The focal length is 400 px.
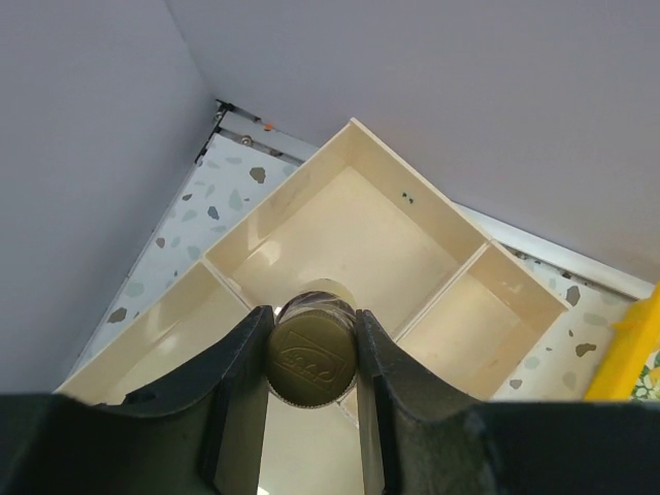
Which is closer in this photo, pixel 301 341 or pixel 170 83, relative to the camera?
pixel 301 341

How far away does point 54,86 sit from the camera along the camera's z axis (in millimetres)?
262

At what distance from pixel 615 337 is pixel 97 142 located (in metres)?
0.464

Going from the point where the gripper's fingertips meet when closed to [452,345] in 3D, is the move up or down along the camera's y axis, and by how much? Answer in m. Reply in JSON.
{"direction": "down", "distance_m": 0.059}

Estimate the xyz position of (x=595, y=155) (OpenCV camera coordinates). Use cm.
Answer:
(17.4, -6.4, 26.8)

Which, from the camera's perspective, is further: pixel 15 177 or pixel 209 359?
pixel 15 177

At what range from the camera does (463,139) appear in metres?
0.317

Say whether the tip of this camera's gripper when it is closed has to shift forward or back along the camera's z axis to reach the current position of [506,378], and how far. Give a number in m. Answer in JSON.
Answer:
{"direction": "forward", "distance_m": 0.130}

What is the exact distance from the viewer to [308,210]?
388 millimetres

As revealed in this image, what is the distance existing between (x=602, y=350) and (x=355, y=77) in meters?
0.315

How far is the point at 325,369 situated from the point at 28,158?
26.8cm

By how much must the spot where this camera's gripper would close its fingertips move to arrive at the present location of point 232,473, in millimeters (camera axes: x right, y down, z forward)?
(-15, 24, -61)

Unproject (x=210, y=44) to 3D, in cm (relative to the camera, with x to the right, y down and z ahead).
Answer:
(-11.2, -18.3, 35.5)

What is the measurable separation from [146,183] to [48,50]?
15.1 cm

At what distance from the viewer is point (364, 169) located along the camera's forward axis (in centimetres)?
38.3

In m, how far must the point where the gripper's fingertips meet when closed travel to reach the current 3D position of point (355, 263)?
0.226

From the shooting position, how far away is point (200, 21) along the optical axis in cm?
33.1

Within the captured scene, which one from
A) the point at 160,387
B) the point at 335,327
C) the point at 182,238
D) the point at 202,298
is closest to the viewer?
the point at 160,387

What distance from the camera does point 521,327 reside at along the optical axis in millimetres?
342

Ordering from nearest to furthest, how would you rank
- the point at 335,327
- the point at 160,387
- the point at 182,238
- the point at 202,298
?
the point at 160,387, the point at 335,327, the point at 202,298, the point at 182,238

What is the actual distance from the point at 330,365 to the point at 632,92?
224 millimetres

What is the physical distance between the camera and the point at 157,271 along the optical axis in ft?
1.245

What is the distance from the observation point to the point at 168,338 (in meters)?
0.357

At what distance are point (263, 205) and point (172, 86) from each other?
16.2cm

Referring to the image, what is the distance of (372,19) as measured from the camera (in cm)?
25.0

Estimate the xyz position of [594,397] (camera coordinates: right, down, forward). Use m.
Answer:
(0.206, 0.117, 0.317)

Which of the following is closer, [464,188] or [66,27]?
[66,27]
